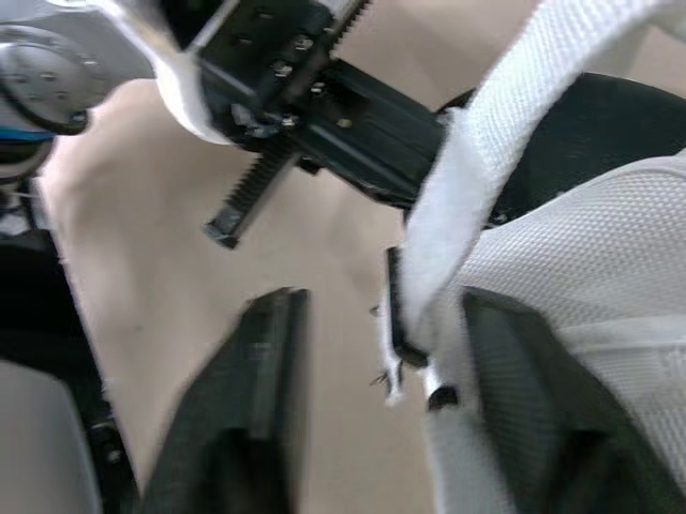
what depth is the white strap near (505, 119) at The white strap near (505, 119) sits about 6.6cm away.
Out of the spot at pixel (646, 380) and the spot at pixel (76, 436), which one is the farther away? It's the spot at pixel (76, 436).
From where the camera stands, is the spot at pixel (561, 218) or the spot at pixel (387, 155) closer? Should be the spot at pixel (561, 218).
